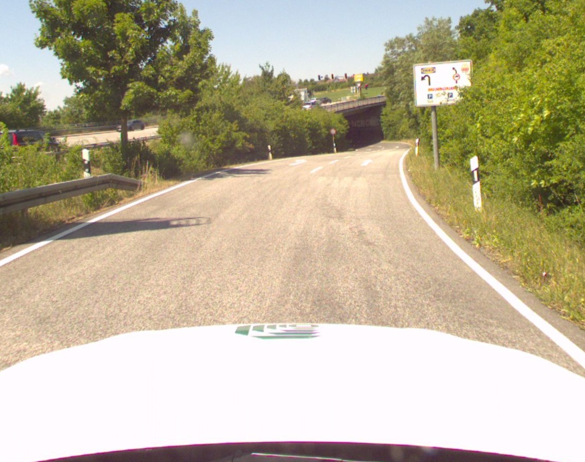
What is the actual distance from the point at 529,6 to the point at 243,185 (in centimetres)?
1716

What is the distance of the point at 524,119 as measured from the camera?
8350 mm

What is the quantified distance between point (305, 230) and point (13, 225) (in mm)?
4395

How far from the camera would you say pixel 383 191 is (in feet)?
41.5

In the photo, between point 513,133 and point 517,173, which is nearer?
point 513,133

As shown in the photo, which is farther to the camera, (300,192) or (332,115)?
(332,115)

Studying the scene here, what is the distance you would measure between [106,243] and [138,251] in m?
0.76

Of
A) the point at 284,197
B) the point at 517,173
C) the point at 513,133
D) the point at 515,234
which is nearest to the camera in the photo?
the point at 515,234

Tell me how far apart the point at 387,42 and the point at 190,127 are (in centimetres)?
3418

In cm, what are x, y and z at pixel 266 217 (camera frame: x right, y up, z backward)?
(-46, 25, -894)

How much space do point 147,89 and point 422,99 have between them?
31.8 feet

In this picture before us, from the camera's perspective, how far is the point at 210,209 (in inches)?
390

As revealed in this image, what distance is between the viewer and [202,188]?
13.0 meters

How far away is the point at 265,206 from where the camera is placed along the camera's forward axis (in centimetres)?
1029

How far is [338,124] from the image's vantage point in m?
58.2

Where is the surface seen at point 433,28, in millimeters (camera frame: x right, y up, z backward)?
(11922, 16822, -41662)

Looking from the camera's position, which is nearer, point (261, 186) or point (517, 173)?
point (517, 173)

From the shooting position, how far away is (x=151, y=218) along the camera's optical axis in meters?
8.77

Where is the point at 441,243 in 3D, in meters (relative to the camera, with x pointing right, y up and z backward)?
(1.96, -0.13, -7.09)

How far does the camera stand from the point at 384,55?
53047 millimetres

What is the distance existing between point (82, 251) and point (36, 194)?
2406 millimetres

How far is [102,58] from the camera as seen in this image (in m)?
14.9

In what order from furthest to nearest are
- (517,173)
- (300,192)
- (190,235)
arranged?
(300,192) > (517,173) > (190,235)
